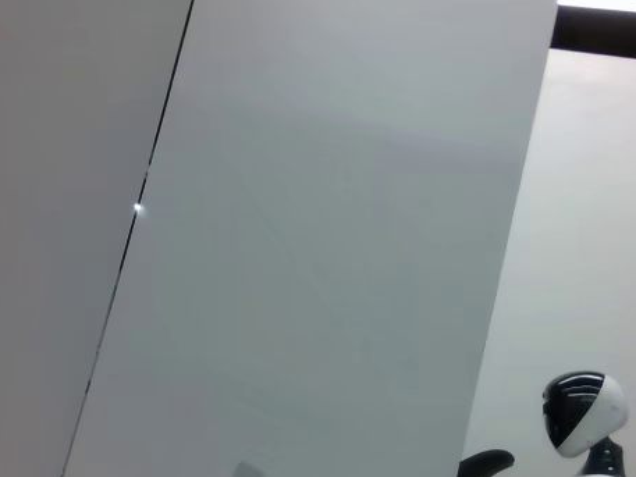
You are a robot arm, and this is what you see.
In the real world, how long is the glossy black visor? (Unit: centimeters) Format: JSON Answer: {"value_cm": 17}
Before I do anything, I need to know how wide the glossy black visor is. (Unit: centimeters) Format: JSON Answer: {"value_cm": 11}
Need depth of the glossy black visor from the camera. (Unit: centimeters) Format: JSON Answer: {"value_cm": 206}
